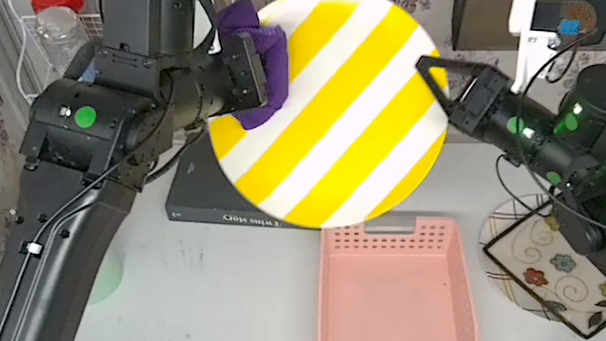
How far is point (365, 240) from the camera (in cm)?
104.1
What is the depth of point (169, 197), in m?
1.094
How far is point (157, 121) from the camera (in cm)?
46.9
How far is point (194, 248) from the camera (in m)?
1.081
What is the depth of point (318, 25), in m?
0.700
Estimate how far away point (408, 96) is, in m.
0.684
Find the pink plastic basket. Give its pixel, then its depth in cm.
(386, 280), 103.8 cm
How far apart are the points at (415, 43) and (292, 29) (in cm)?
13.1
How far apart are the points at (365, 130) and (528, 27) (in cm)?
18.6
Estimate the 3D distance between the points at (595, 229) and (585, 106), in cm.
10.6
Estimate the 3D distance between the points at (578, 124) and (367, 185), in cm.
22.1
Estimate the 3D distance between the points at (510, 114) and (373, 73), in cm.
15.1
